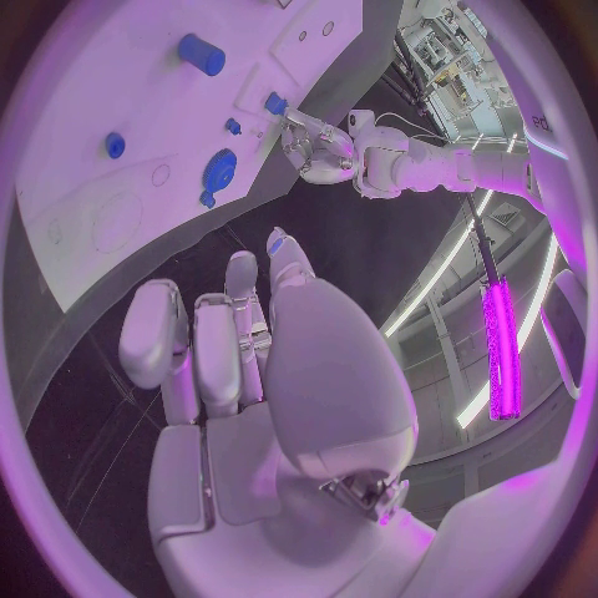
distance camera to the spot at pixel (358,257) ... 0.962 metres
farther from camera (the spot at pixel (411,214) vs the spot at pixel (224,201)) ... The spot at pixel (411,214)
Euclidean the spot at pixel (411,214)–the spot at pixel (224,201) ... 1.018 metres
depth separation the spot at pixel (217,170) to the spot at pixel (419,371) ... 1.926 metres
